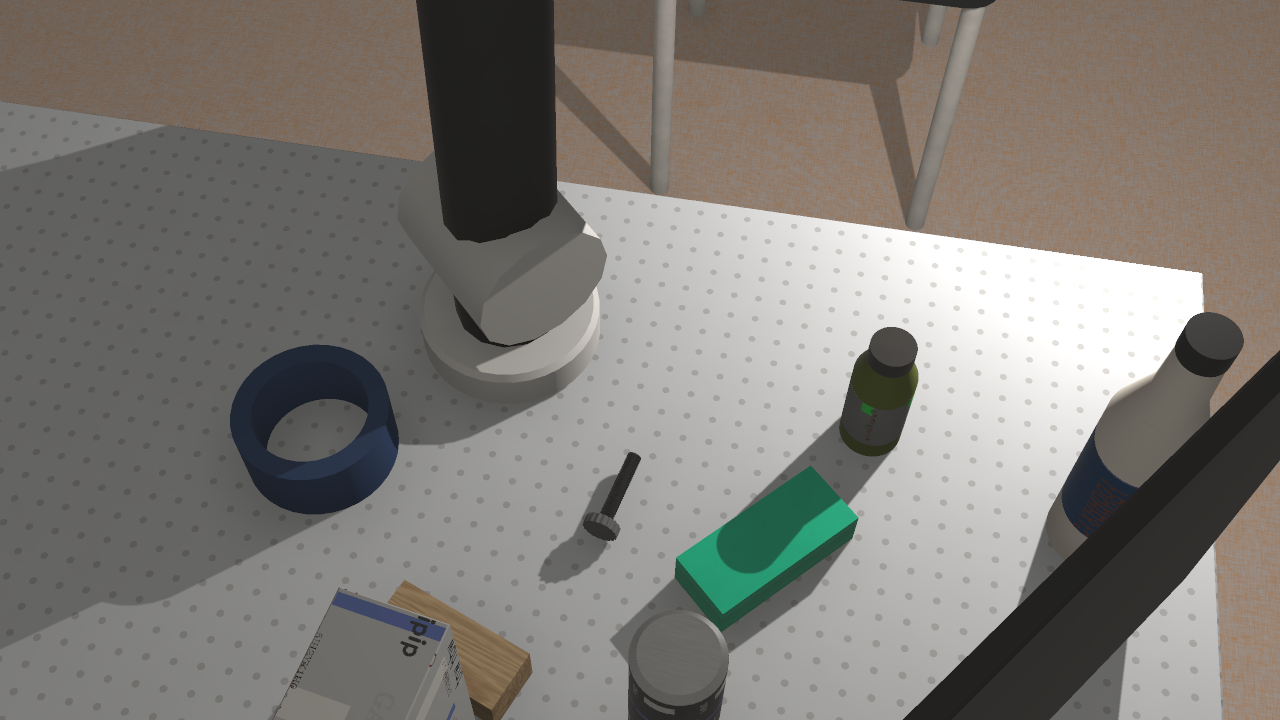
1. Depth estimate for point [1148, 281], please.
104.5 centimeters or so.
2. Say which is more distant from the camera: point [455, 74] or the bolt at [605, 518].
The bolt at [605, 518] is deeper.
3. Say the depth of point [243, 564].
Roughly 91.6 centimeters from the viewpoint.
